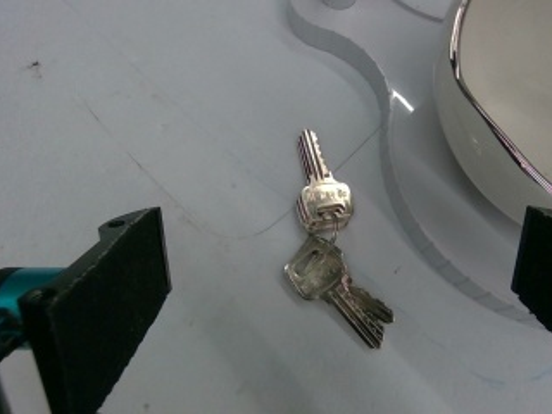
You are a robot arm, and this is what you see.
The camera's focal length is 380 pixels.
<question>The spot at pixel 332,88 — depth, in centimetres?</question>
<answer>Maybe 20.3 cm.</answer>
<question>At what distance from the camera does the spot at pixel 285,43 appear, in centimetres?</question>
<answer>Maybe 21.6 cm.</answer>
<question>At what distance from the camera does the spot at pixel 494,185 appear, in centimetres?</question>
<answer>About 12.5 cm.</answer>
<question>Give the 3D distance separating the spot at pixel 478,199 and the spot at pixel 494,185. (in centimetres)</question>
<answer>They're about 3.9 cm apart.</answer>
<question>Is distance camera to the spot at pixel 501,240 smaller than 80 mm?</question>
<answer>Nope.</answer>
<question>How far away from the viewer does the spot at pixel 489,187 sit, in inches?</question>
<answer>Depth: 5.1 in.</answer>
